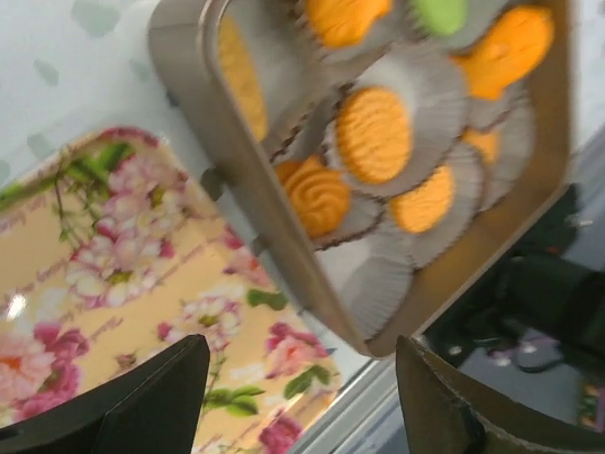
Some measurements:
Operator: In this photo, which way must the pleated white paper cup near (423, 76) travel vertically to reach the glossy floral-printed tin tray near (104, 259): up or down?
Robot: Down.
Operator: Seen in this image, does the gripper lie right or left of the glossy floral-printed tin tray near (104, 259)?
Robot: Right.
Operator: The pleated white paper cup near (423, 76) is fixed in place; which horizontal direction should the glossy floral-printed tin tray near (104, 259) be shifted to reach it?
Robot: Right.
